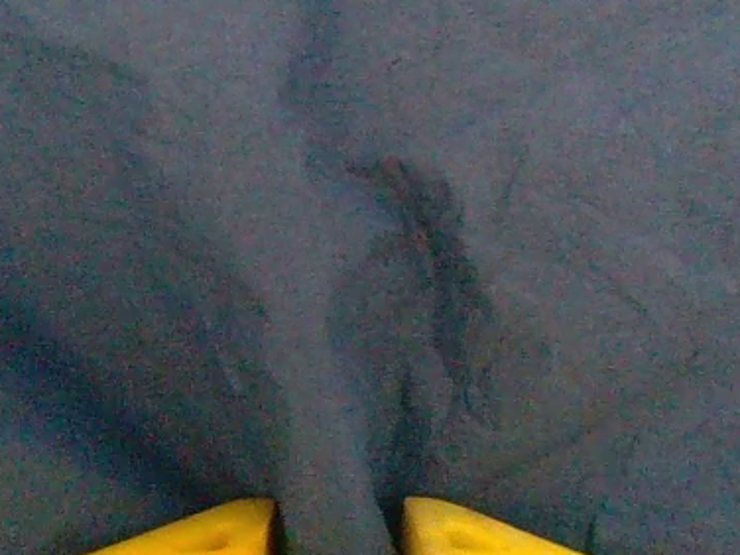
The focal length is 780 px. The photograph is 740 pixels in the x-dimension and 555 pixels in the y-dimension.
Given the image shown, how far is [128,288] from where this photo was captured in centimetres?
9.2

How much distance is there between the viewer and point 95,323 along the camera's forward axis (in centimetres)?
9.3

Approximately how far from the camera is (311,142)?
0.306ft

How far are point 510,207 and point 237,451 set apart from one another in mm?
44

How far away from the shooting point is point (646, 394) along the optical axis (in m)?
0.10

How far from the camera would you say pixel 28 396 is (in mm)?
92

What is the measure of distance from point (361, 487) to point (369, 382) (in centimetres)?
1.2

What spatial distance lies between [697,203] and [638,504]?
3.8 cm

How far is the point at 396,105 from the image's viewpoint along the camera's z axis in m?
0.09

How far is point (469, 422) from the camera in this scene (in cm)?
9.5

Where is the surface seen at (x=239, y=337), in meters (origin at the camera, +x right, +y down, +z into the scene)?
(-0.015, 0.007, 0.090)

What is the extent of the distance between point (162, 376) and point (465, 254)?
39mm

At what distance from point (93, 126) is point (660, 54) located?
2.73 inches

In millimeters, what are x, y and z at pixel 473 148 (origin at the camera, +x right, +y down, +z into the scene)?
(12, -15, 93)

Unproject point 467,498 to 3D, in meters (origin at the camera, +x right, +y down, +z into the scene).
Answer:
(0.012, 0.027, 0.095)

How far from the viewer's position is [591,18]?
0.09 metres

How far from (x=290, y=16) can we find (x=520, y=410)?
0.183 feet

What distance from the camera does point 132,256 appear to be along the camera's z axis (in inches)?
3.62
